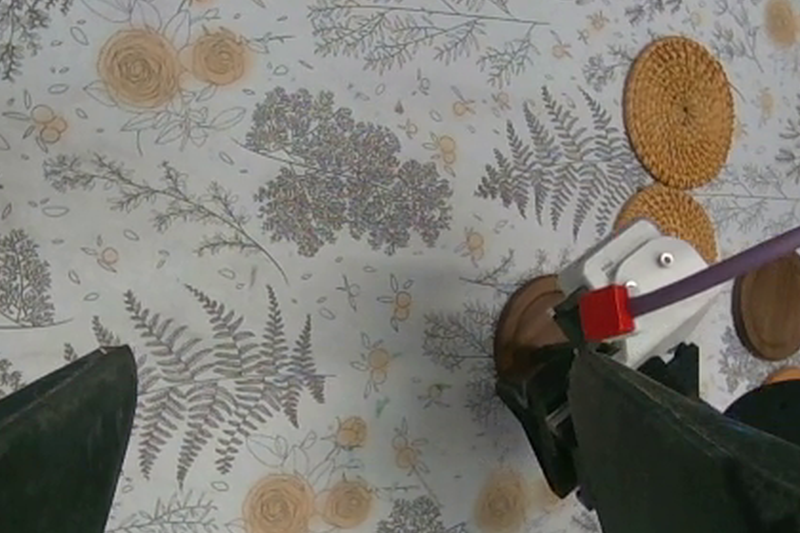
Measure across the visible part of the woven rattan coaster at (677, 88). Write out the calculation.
Physical size ≈ 10.7 cm
Opposite edges: (680, 37), (680, 187)
Size in pixels = 187 - 37 = 150 px
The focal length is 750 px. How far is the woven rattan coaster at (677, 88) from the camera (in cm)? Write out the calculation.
Distance from the camera = focal length * physical size / size in pixels = 750 * 10.7 / 150 = 53.5 cm
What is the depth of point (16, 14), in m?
0.341
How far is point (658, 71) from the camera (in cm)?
51.5
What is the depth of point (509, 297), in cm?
46.3
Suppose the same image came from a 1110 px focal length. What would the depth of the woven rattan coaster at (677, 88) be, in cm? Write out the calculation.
Distance from the camera = focal length * physical size / size in pixels = 1110 * 10.7 / 150 = 79.2 cm
